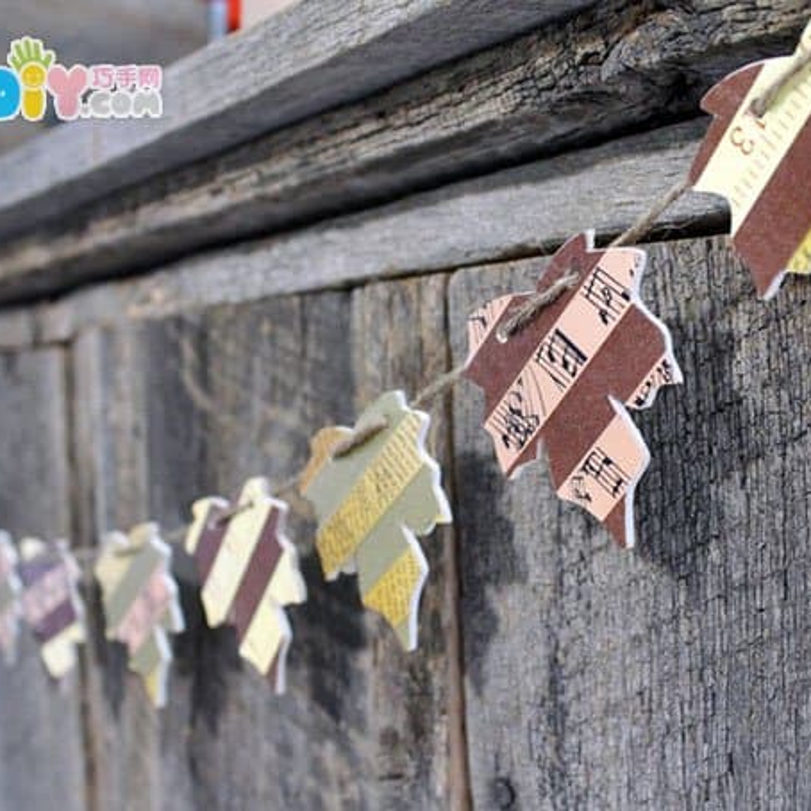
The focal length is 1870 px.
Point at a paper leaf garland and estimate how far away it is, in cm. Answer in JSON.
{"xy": [576, 379], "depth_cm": 52.6}
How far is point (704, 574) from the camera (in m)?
0.528
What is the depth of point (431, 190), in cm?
62.5
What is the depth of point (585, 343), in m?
0.522
